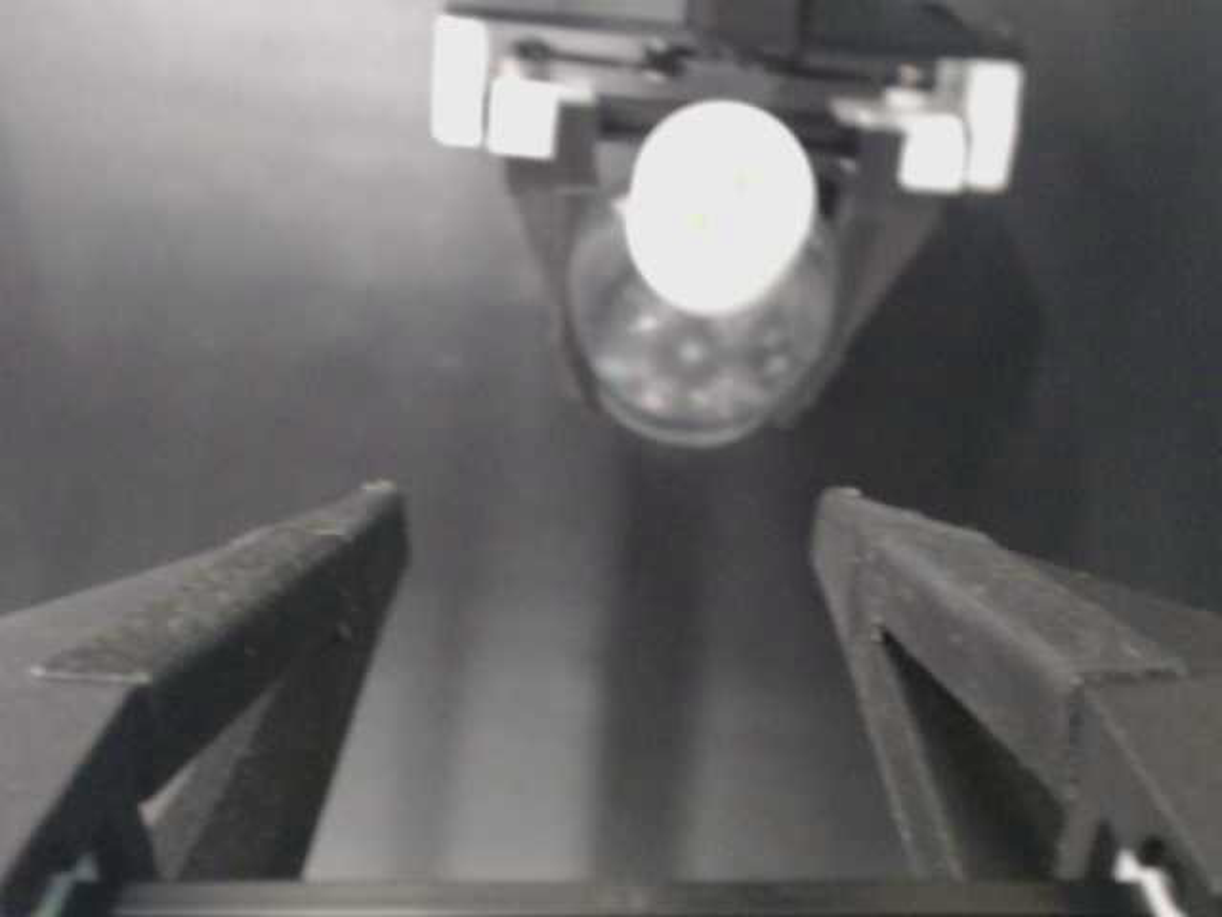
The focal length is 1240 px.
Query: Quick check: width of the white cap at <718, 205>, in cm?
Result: Roughly 3.5 centimeters.
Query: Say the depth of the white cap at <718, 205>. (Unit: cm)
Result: 22.9 centimeters or so.
